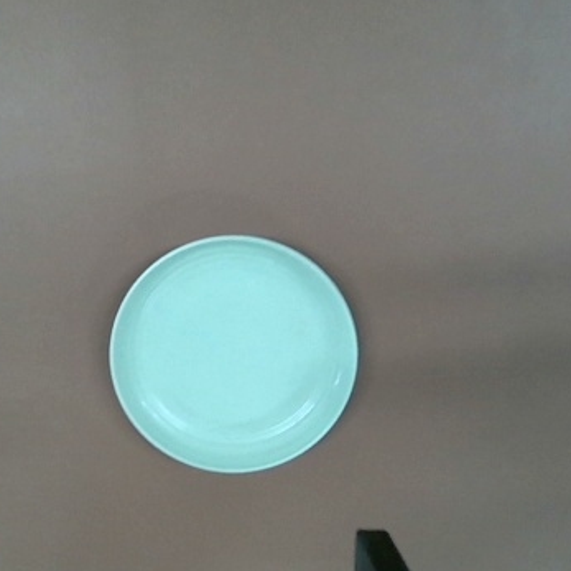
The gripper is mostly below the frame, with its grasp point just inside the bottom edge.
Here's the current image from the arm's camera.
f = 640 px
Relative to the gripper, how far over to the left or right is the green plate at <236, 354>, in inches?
right by 1.2in
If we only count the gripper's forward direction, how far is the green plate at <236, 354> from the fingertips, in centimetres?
36.6cm
